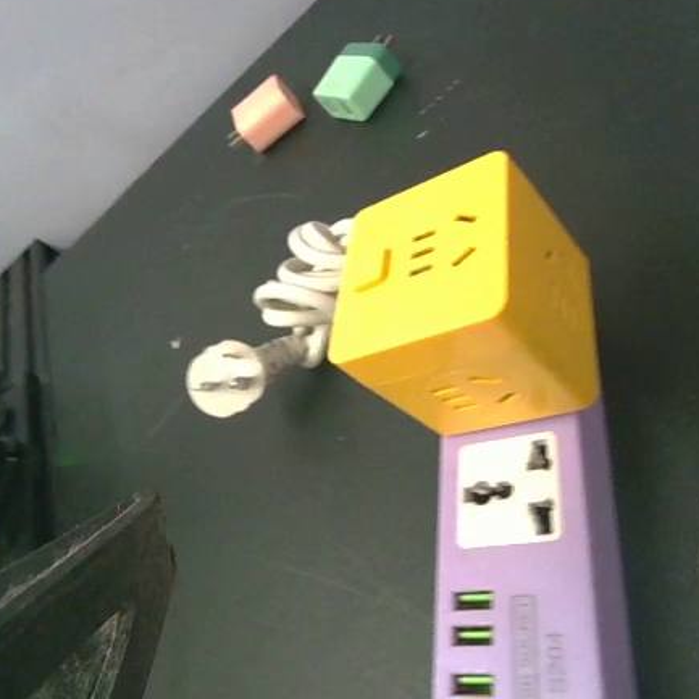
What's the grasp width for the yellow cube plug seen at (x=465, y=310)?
0.085 m
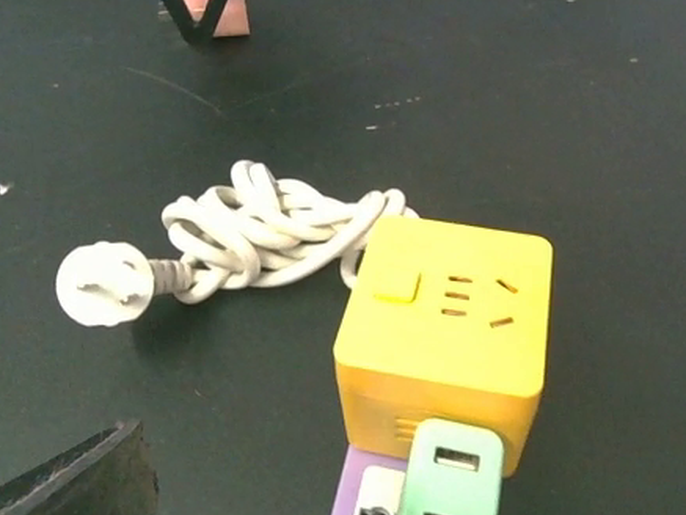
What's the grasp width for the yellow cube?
0.058 m
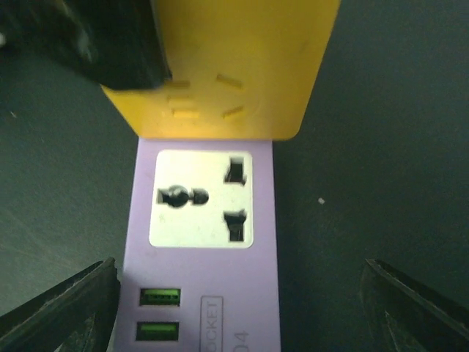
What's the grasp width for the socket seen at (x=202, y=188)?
0.034 m
